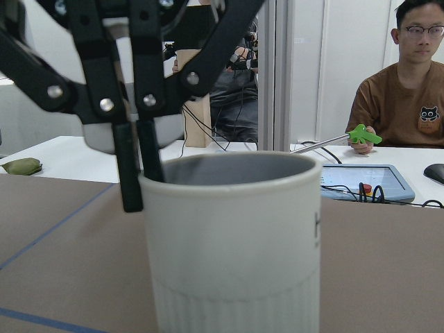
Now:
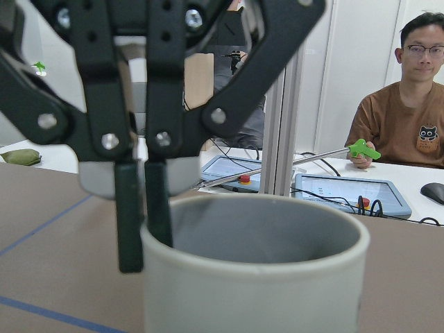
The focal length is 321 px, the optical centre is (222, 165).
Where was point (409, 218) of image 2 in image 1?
[412, 201]
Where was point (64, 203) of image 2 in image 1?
[64, 210]
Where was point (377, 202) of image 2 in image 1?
[378, 187]
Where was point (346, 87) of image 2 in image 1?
[344, 72]
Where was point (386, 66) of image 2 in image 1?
[383, 49]
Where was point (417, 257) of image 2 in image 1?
[421, 241]
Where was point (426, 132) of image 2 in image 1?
[427, 113]
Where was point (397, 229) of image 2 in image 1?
[400, 214]
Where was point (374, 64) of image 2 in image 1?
[371, 47]
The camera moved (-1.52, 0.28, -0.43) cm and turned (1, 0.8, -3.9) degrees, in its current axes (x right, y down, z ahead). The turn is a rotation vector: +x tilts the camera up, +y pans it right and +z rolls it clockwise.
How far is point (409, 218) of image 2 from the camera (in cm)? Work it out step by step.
Match in image 1: (412, 201)
Lens distortion: small
Without the rotation = (412, 201) rotated by (-1, -0.8, 3.9) degrees = (403, 219)
Disparity in x = 403 − 409 = -6 px, too small to triangulate
Estimated depth ≈ 85.7 cm
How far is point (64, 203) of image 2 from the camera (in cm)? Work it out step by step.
Match in image 1: (64, 210)
Lens distortion: small
Without the rotation = (64, 210) rotated by (-1, -0.8, 3.9) degrees = (55, 205)
Disparity in x = 55 − 64 = -9 px, too small to triangulate
Estimated depth ≈ 67.3 cm
